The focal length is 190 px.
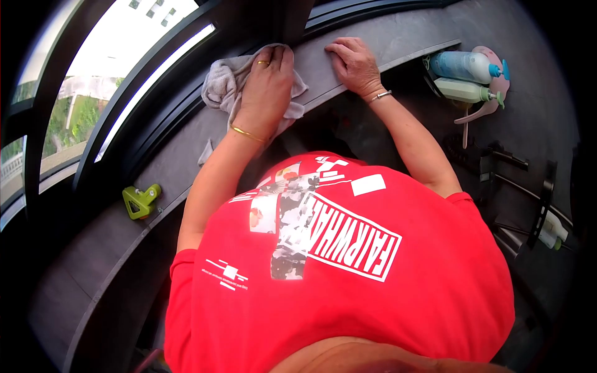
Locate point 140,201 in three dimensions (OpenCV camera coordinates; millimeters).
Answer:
(-364, 23, 359)

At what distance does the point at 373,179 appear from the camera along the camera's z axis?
19.6cm

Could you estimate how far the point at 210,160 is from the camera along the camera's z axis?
0.942 feet

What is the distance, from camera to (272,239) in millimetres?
191

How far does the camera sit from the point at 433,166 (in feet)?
0.831

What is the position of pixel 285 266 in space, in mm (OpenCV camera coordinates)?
(-4, 63, 154)

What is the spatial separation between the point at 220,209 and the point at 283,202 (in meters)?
0.082

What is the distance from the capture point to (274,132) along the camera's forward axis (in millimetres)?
357

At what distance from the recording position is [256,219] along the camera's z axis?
0.656 feet

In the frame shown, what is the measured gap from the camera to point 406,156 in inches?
11.81

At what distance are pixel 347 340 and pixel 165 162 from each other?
449mm

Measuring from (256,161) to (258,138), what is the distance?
1.035m

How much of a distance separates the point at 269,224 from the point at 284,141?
3.572 ft

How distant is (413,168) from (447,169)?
0.066 meters

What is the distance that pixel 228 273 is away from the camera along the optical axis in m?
0.170

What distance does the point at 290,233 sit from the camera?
19.3 cm

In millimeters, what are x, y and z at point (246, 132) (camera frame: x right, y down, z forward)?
(-68, -90, 280)

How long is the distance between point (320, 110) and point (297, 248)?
1.097m
